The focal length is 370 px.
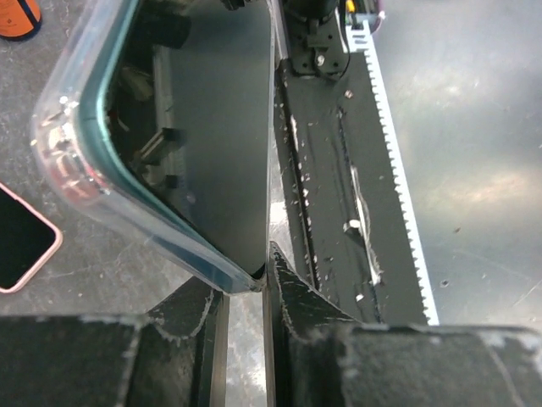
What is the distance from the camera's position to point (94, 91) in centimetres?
6.4

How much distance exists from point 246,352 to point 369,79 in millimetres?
357

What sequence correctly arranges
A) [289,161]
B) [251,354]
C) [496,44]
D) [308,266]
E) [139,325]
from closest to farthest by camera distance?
[139,325], [251,354], [308,266], [289,161], [496,44]

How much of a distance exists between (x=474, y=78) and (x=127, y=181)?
55.6 centimetres

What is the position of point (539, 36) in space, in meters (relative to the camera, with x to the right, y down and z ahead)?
(0.388, -0.241, 0.547)

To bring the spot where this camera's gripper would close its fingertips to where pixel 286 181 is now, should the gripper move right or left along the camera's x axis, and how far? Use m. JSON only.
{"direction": "right", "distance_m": 0.027}

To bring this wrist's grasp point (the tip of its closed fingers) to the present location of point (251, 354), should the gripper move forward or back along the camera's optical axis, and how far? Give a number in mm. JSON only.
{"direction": "forward", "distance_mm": 214}

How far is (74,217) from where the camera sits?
36.2 cm

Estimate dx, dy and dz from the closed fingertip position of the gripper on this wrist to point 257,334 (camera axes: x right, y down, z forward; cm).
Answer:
(-0.5, 11.3, 22.0)

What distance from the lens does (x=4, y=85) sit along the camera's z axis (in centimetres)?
38.2

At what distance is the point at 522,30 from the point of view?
54.5 centimetres

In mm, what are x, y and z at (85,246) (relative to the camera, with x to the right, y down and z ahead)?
(-187, 43, 357)

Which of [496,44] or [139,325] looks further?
[496,44]

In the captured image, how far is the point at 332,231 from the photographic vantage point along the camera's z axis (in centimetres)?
41.2

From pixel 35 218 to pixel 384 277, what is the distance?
0.367 meters

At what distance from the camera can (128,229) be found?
7.4cm

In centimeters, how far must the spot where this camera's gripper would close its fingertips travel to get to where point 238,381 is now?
25.9

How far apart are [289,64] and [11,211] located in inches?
13.68

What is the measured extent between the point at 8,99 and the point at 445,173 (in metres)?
0.510

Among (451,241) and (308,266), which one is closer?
(308,266)

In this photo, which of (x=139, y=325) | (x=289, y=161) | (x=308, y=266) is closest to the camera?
(x=139, y=325)

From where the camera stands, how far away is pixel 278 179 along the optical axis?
417 millimetres

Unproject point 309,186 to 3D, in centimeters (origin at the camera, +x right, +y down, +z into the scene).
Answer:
(4.3, -2.0, 42.0)

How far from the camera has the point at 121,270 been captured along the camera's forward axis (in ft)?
1.176

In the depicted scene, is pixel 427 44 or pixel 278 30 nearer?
pixel 278 30

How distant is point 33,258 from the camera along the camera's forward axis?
336 millimetres
